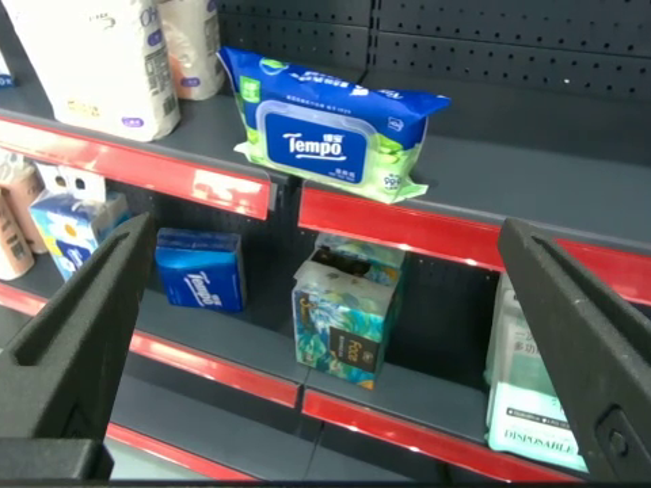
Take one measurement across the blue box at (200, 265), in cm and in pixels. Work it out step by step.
Real size ≈ 12.4 cm
Edge pixels: (197, 307), (204, 232)
Size in pixels = √((204 - 197)² + (307 - 232)²) = 75 px
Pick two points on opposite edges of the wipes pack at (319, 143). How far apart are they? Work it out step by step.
Real size ≈ 8.9 cm
Edge pixels: (311, 179), (334, 78)
Size in pixels = √((334 - 311)² + (179 - 78)²) = 104 px
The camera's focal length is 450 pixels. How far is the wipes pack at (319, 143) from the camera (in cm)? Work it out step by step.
Distance = focal length · real size / size in pixels = 450 · 8.9 / 104 = 38.5 cm
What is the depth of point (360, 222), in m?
0.405
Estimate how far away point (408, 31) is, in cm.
54.8
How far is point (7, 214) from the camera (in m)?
0.730
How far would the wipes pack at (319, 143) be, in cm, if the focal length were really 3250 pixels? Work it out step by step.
Distance = focal length · real size / size in pixels = 3250 · 8.9 / 104 = 278.1 cm
